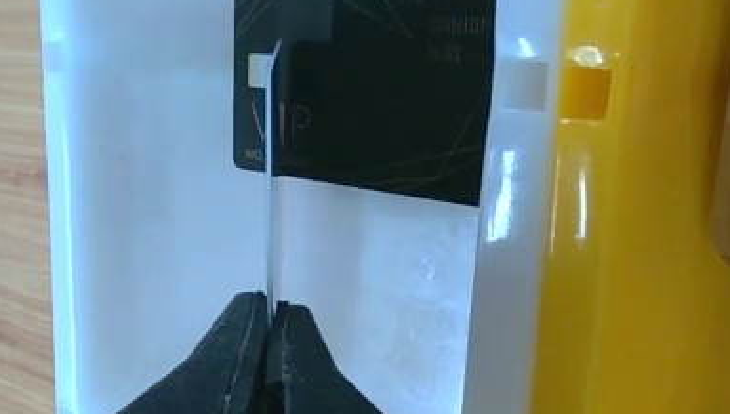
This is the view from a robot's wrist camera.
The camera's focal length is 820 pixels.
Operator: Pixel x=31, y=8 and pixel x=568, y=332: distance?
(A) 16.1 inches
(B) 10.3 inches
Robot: B
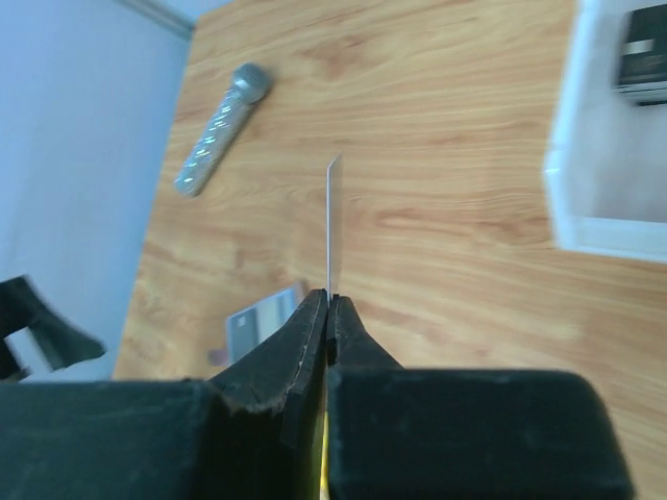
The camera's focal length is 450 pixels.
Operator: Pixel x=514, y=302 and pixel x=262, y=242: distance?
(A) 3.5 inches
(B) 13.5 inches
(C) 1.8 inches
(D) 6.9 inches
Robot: B
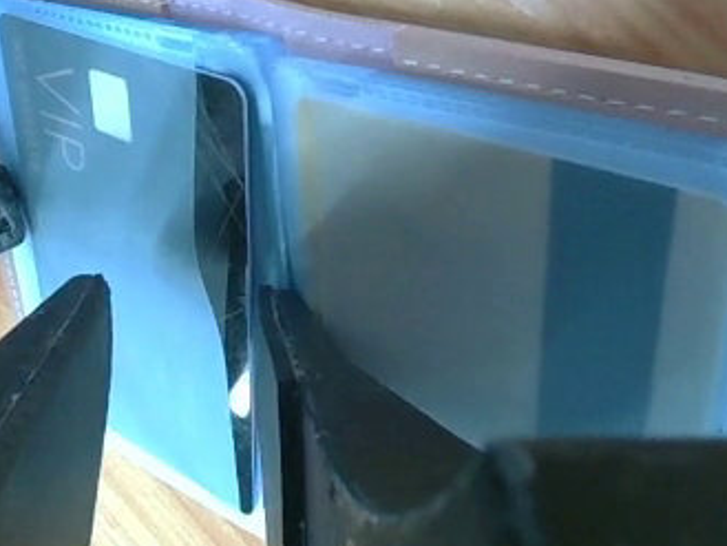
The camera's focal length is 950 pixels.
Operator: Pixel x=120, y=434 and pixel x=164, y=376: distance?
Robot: 1.1 inches.
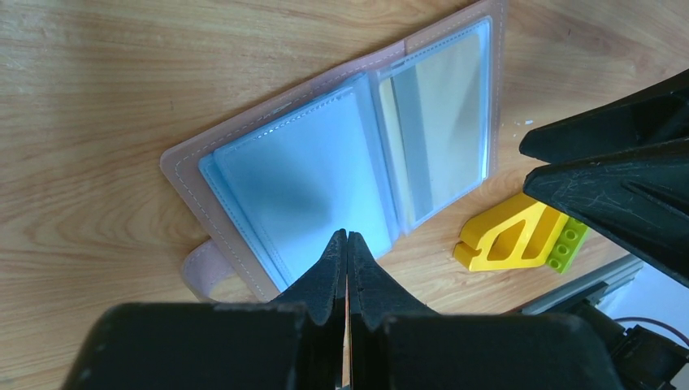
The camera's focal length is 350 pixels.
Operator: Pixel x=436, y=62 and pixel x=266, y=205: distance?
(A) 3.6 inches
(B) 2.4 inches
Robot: A
